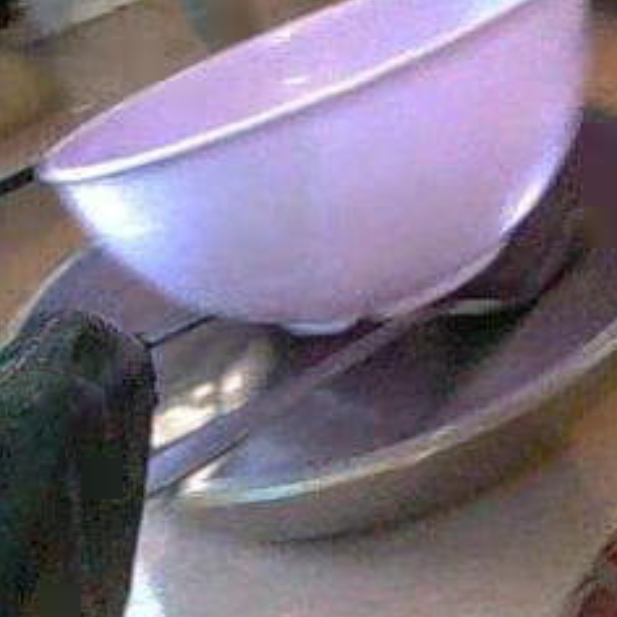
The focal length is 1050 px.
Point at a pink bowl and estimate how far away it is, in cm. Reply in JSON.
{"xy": [335, 171], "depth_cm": 20.4}
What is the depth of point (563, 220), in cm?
27.4
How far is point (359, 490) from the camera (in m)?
0.193
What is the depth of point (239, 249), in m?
0.218
